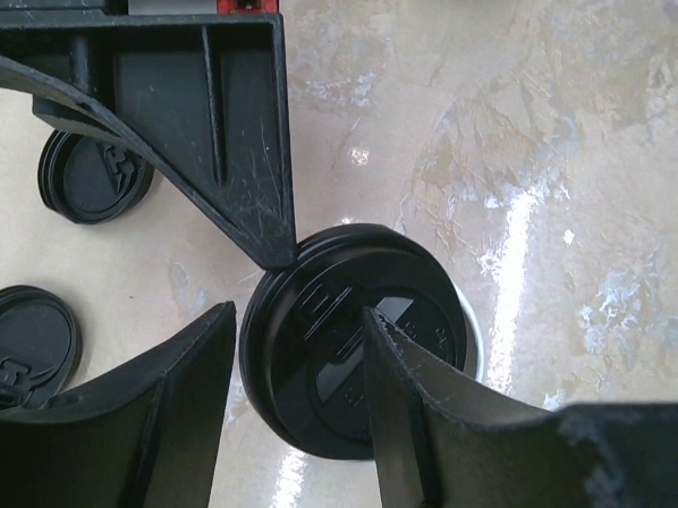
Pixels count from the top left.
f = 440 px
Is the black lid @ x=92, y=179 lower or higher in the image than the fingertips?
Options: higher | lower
higher
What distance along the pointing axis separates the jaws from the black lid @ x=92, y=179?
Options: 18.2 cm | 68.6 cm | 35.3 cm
18.2 cm
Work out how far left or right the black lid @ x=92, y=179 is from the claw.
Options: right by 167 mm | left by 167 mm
left by 167 mm
